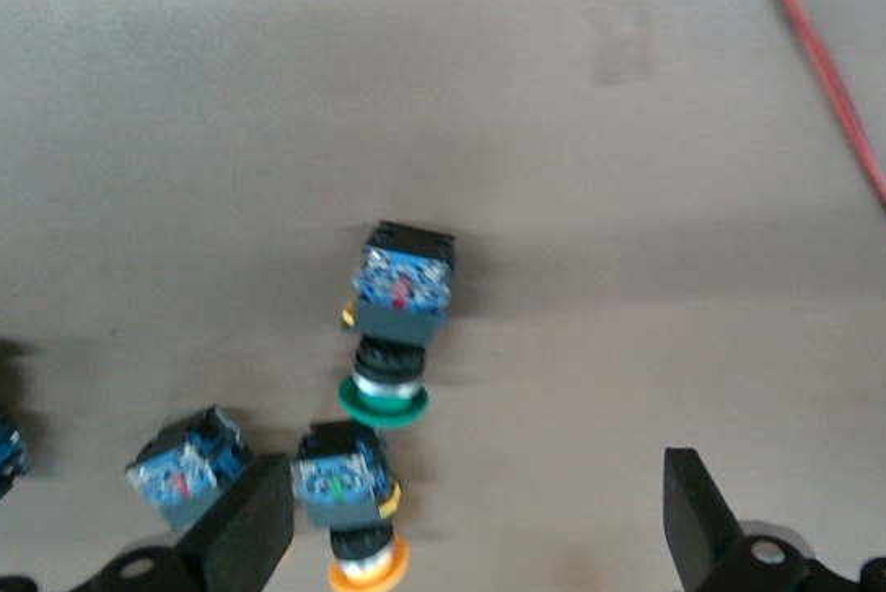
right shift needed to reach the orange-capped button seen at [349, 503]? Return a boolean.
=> False
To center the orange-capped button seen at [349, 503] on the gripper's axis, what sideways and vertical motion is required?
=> 6.7 centimetres to the left, then 7.2 centimetres down.
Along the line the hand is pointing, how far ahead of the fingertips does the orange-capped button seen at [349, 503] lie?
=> About 11.2 centimetres.
